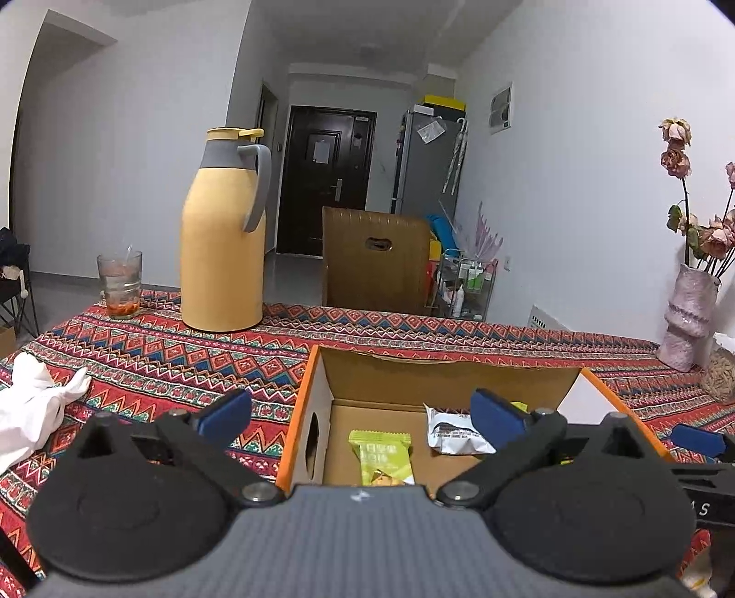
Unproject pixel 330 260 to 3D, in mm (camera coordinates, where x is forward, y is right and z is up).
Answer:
(1119, -105, 154)

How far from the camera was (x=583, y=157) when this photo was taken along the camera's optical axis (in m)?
1.141

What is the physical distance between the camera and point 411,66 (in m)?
3.393

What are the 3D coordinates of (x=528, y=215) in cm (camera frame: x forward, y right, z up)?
(165.8, 89.8, 49.4)

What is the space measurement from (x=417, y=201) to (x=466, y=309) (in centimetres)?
122.7

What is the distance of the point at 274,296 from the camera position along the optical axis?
2986 mm

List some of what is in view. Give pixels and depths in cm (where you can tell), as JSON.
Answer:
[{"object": "small green packet", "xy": [379, 453], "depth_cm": 27.3}, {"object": "yellow flask", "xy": [223, 239], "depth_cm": 46.0}, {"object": "glass", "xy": [120, 285]}]

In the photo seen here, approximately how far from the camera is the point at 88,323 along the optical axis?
1.449 feet

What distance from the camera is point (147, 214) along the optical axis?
240.7 centimetres

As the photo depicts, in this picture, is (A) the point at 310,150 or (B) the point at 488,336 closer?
(B) the point at 488,336

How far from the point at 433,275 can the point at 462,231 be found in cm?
81.9

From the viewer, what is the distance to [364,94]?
408.7cm

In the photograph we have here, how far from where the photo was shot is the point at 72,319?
1.442 ft

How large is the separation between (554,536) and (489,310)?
219.1 centimetres

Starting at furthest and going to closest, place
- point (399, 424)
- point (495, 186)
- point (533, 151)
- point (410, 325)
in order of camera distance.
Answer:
point (495, 186) → point (533, 151) → point (410, 325) → point (399, 424)

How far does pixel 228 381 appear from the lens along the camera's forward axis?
38.1cm

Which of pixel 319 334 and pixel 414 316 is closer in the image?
pixel 319 334

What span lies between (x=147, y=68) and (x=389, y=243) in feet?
9.043
